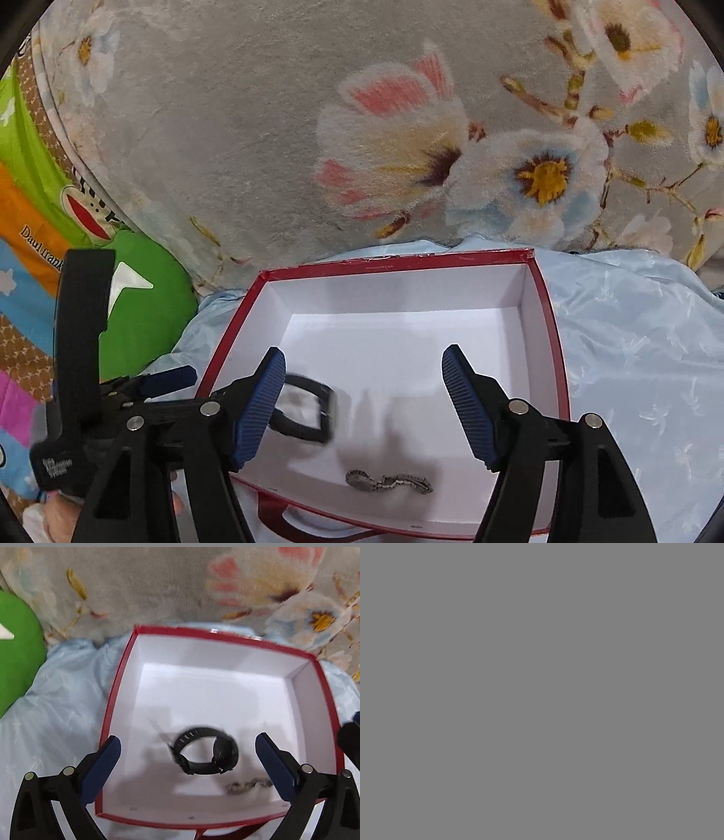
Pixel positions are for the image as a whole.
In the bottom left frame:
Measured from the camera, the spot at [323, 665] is 32.2 cm away.
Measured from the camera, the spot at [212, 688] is 28.2 cm away.
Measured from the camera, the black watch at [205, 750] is 23.2 cm away.
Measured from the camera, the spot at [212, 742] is 23.7 cm away.
